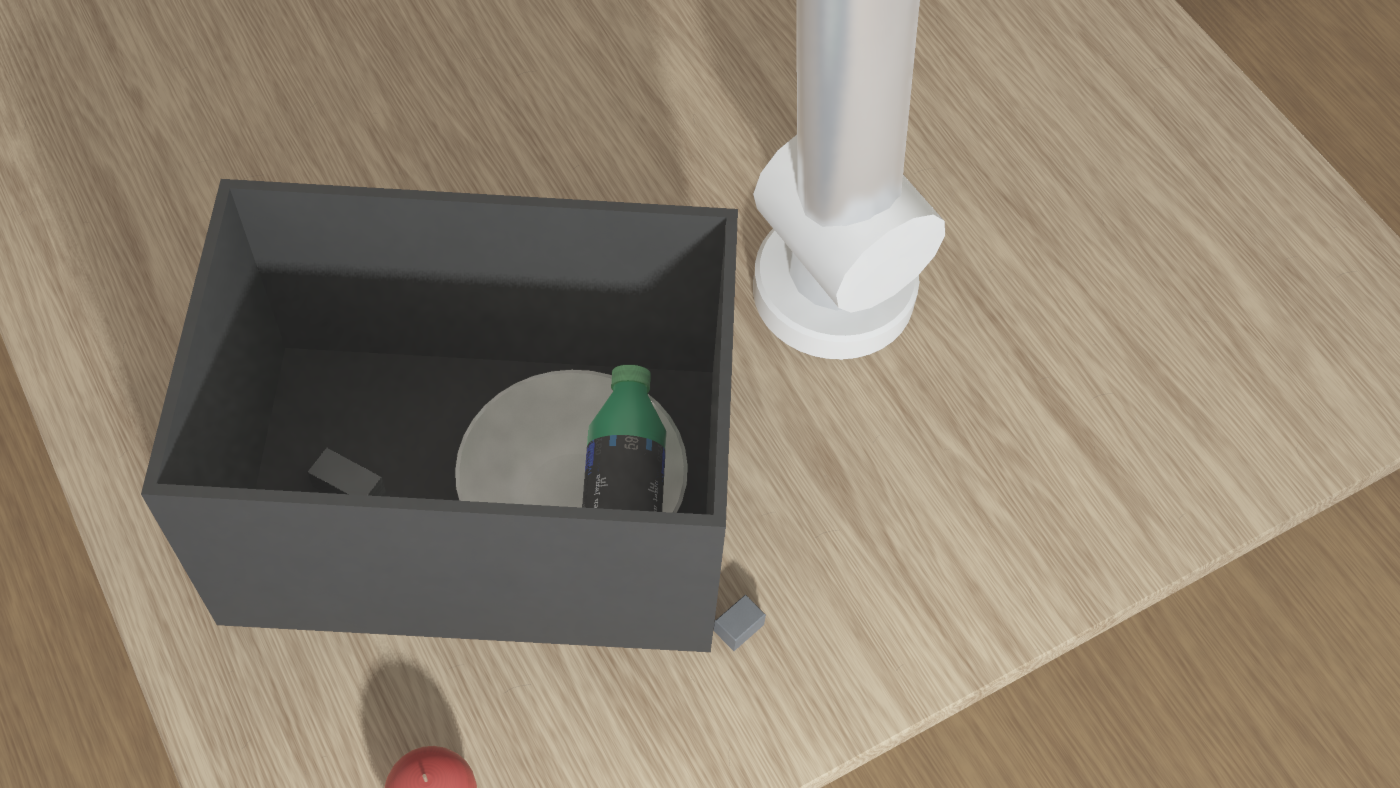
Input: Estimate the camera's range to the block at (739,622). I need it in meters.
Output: Around 1.20 metres
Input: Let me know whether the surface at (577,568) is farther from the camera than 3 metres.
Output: No
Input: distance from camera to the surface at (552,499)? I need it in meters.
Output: Around 1.27 metres
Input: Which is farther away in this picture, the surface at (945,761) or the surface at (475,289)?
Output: The surface at (945,761)
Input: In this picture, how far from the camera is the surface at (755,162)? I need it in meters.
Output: Around 1.46 metres
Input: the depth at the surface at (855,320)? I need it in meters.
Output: Around 1.33 metres
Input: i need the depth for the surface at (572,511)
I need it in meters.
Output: Around 1.03 metres
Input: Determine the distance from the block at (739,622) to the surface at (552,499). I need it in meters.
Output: Around 0.19 metres
